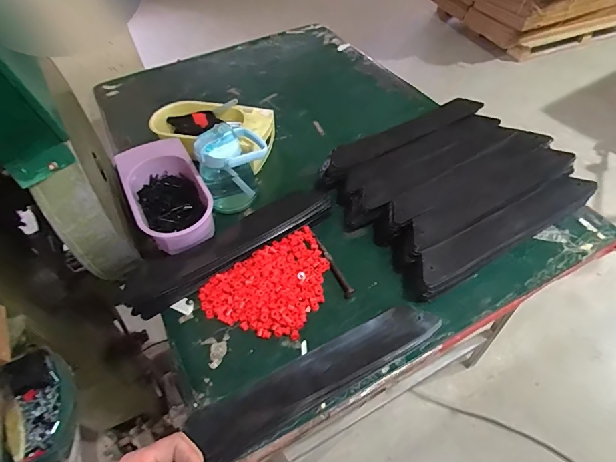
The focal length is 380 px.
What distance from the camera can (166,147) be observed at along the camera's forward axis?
0.855 m

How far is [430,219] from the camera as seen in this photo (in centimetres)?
69.8

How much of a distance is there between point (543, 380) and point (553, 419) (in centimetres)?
12.0

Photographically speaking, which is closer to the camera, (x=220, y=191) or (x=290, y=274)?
(x=290, y=274)

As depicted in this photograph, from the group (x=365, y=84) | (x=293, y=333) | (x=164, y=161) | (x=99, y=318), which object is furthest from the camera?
(x=365, y=84)

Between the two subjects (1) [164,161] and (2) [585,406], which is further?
(2) [585,406]

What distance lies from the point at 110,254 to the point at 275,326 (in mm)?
308

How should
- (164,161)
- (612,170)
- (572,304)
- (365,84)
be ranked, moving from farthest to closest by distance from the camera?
(612,170), (572,304), (365,84), (164,161)

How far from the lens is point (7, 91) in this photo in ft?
1.242

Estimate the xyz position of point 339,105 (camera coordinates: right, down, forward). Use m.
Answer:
(0.091, -0.362, 1.105)

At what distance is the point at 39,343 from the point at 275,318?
41.3cm

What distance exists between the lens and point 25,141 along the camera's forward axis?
20.27 inches

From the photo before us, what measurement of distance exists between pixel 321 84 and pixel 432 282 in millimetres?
773

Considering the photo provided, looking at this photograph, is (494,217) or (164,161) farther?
(164,161)

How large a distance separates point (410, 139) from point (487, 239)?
30.5 cm

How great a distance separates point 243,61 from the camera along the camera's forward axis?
4.003 feet

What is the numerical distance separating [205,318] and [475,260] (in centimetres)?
47.4

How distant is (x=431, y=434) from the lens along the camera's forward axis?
123.8cm

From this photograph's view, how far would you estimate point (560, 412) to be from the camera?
1.247 meters

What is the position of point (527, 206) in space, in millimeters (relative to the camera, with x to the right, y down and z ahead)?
(409, -45, 713)

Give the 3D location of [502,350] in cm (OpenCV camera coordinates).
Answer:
(70.2, 43.2, 137.8)

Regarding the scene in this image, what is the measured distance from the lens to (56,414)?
1.902ft

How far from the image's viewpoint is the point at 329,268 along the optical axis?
720mm
